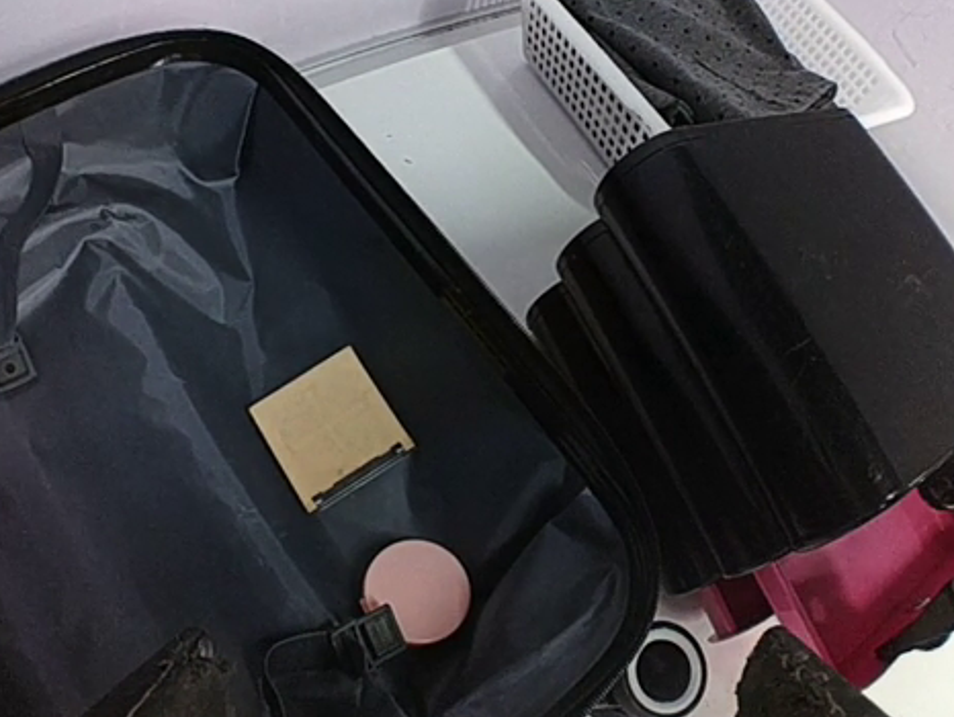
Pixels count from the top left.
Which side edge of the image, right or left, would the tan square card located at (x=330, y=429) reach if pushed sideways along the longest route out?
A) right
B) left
A
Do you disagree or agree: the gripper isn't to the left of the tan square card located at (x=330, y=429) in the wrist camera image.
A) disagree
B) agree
B
